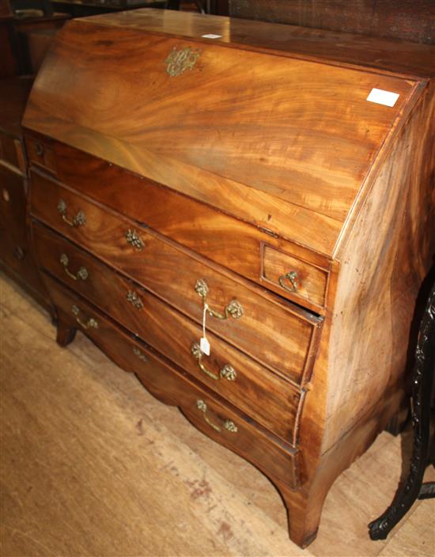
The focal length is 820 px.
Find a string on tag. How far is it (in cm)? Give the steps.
Position in the image: (204, 338)
Opposite edges: (205, 354), (206, 303)
Apparent span = sqrt((206 - 205)^2 + (354 - 303)^2) = 51 px
True span: about 13.7 cm
Depth = focal length * true span / apparent span = 820 * 13.7 / 51 = 220.3 cm
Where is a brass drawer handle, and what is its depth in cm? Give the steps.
Position in the image: (228, 309)
Opposite edges: (194, 286), (239, 317)
Apparent span = sqrt((239 - 194)^2 + (317 - 286)^2) = 55 px
True span: about 13.9 cm
Depth = focal length * true span / apparent span = 820 * 13.9 / 55 = 207.2 cm
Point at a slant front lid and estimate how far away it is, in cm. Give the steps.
Position in the image: (220, 121)
Opposite edges: (39, 73), (372, 162)
Apparent span = sqrt((372 - 39)^2 + (162 - 73)^2) = 345 px
True span: about 85.1 cm
Depth = focal length * true span / apparent span = 820 * 85.1 / 345 = 202.3 cm
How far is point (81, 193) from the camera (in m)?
2.502
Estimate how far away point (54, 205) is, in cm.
266.4
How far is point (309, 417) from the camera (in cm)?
206.3
